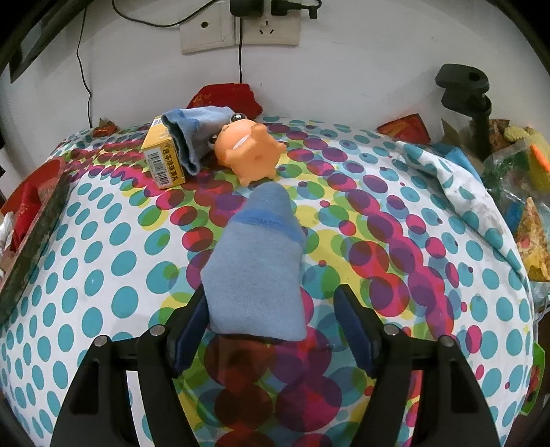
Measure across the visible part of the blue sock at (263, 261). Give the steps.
Physical span ≈ 4.5 cm
Opposite edges: (206, 262), (301, 261)
Span in the image = √((301 − 206)² + (262 − 261)²) = 95 px
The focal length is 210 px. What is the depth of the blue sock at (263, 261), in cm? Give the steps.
Distance = focal length × physical span / span in the image = 210 × 4.5 / 95 = 9.9 cm
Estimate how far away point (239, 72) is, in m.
0.24
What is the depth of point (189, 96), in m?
0.27
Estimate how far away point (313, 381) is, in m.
0.09
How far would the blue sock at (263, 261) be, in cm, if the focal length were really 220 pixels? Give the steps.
Distance = focal length × physical span / span in the image = 220 × 4.5 / 95 = 10.4 cm
